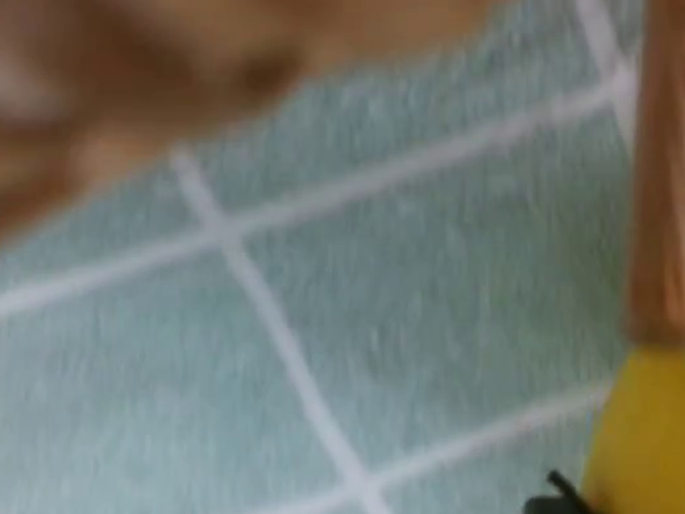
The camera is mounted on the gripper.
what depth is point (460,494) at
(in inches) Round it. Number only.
6
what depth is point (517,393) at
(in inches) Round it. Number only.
6
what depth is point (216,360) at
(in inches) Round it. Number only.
6
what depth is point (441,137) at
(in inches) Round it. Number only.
5
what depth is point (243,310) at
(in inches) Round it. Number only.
6
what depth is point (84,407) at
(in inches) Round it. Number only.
6
